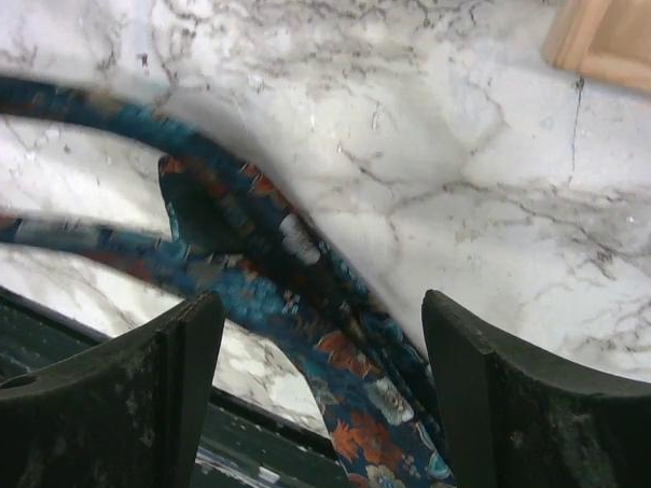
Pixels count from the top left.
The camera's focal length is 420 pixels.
estimated depth of point 75,29 (centimeters)	22
Euclidean point 612,319–point 404,276 (centimeters)	9
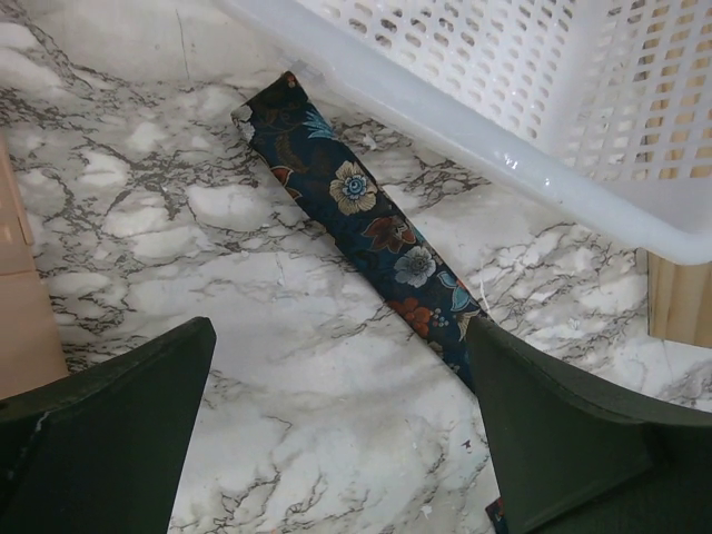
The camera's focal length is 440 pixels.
estimated depth of point 689,177 (centimeters)	21
Euclidean point 689,177–point 69,348 (centimeters)	30
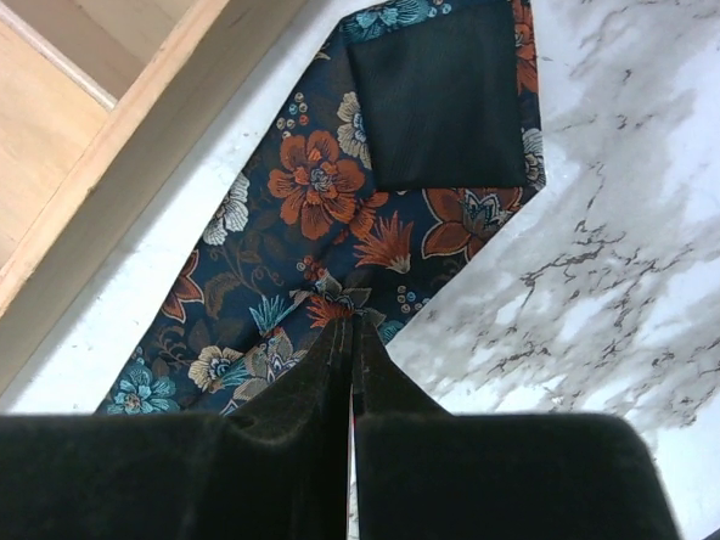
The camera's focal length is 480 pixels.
estimated depth of point 541,277 (centimeters)	16
Euclidean point 589,184–point 541,277 (centimeters)	3
